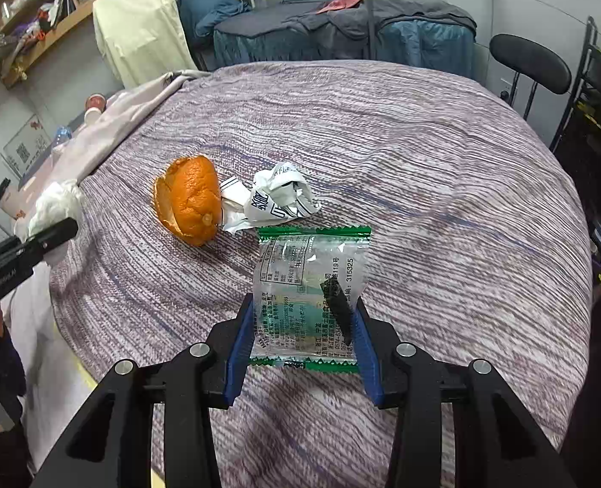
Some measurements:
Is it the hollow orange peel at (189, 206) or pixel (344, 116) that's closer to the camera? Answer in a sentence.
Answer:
The nearer to the camera, of the hollow orange peel at (189, 206) and pixel (344, 116), is the hollow orange peel at (189, 206).
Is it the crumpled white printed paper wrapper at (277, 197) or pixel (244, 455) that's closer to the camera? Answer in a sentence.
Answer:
The nearer to the camera, of the crumpled white printed paper wrapper at (277, 197) and pixel (244, 455), is pixel (244, 455).
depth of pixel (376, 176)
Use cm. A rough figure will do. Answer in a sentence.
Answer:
Pixel (376, 176) lies at roughly 17 centimeters from the camera.
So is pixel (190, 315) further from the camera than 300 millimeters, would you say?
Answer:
no
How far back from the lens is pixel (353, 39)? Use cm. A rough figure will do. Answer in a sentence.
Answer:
The camera sees pixel (353, 39) at a depth of 51 centimeters.
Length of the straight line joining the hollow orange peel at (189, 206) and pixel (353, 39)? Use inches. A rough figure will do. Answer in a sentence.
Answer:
The straight-line distance between the hollow orange peel at (189, 206) and pixel (353, 39) is 25 inches.
